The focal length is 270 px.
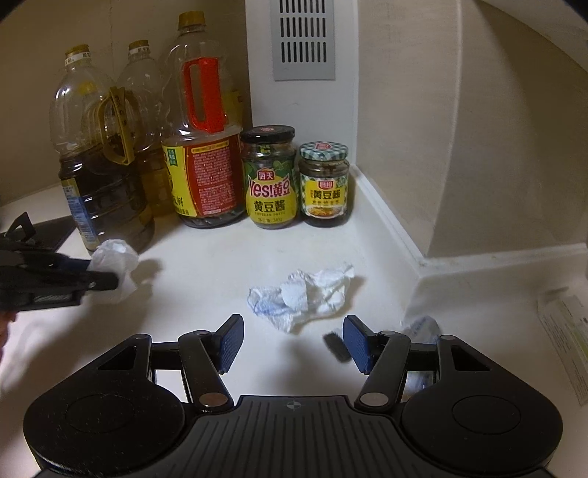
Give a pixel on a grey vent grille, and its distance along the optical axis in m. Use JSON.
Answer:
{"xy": [303, 37], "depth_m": 0.271}

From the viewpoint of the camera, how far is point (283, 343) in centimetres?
21.4

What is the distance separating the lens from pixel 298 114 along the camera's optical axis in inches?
13.22

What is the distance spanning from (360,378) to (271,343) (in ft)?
0.25

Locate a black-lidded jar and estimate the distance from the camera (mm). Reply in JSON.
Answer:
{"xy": [270, 177], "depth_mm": 308}

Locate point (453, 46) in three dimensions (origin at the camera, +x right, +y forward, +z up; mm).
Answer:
(102, 111, 128)

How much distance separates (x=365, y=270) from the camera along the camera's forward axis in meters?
0.28

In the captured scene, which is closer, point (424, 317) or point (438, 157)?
point (438, 157)

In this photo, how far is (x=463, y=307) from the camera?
0.21m

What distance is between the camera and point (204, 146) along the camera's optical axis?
0.961 feet

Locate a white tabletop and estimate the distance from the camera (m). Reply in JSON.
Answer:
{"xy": [206, 265], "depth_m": 0.300}

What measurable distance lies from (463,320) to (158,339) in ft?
0.91

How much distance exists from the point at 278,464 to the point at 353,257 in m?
0.27

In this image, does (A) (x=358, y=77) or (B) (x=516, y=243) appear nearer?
(B) (x=516, y=243)

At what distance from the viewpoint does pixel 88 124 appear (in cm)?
22.4

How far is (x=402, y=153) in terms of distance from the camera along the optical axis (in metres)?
0.22

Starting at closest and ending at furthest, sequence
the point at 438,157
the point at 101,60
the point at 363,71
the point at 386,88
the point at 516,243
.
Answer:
1. the point at 438,157
2. the point at 516,243
3. the point at 386,88
4. the point at 363,71
5. the point at 101,60

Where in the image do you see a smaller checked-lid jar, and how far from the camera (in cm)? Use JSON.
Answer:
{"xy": [323, 184], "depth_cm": 31.5}

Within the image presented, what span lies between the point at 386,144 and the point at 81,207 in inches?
13.70

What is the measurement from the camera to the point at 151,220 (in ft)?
1.12

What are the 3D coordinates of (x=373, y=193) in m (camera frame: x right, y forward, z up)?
(0.097, 0.304, 0.069)
